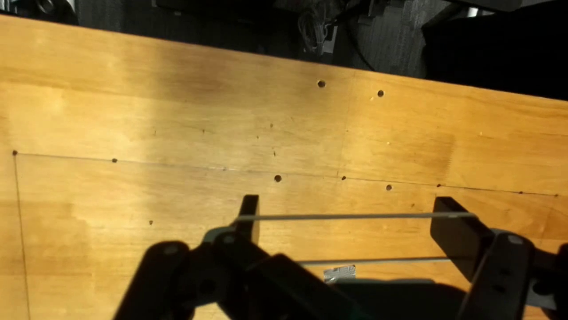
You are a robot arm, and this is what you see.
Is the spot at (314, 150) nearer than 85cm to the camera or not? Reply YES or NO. YES
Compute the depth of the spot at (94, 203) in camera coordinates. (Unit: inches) The depth is 15.4in.
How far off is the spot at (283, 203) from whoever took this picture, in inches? Estimated at 17.1in.
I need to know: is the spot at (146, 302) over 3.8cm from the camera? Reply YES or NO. YES
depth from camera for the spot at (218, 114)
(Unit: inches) That's 15.4in.
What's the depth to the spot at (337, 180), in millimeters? 440mm from the camera.
